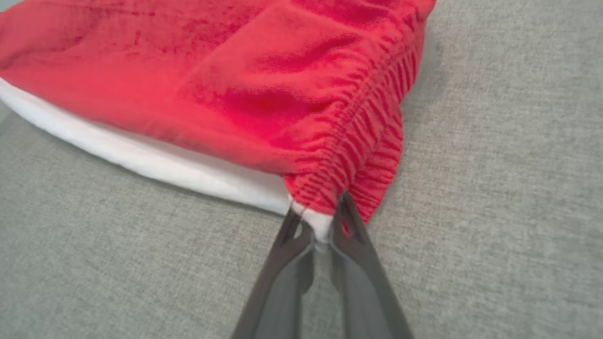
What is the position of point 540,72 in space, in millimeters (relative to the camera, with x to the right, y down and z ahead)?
(91, -37, 118)

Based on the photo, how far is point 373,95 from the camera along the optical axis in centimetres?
10.2

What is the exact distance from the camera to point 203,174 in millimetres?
132

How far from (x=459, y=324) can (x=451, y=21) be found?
13.3cm

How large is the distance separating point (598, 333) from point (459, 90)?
0.289 ft

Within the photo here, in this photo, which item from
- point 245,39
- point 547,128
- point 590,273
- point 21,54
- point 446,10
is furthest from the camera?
point 21,54

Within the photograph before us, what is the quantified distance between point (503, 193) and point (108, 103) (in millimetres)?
173

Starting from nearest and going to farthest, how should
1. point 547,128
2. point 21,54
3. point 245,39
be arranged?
1. point 547,128
2. point 245,39
3. point 21,54

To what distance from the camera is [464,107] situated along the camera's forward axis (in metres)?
0.119

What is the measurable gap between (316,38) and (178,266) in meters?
0.098

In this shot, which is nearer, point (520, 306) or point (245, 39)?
point (520, 306)

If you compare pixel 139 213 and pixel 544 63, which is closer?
pixel 544 63

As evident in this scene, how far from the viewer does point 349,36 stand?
0.357ft

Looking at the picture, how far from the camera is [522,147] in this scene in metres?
0.103

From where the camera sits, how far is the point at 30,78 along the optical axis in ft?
0.644

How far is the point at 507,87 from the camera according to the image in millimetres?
118

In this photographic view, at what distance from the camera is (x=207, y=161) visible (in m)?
0.134

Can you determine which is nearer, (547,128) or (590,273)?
(590,273)

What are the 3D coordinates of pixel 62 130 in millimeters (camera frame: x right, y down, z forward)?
(-131, -21, 176)

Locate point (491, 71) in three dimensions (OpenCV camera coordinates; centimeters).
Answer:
(7.6, -3.9, 12.5)

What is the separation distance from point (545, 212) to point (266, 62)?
0.104m

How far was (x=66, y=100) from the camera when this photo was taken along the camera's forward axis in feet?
0.561

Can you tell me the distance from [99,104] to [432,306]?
17.0 centimetres
